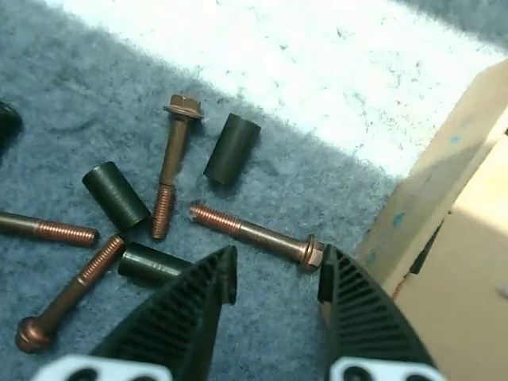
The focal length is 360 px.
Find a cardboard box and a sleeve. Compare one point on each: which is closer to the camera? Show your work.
Cardboard box: at (444, 199), depth: about 14.4 cm
Sleeve: at (232, 148), depth: about 17.7 cm
Comparison: 14.4 < 17.7
Closer to the camera: cardboard box
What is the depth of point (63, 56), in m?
0.188
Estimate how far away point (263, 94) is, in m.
0.191
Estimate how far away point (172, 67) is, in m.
0.189
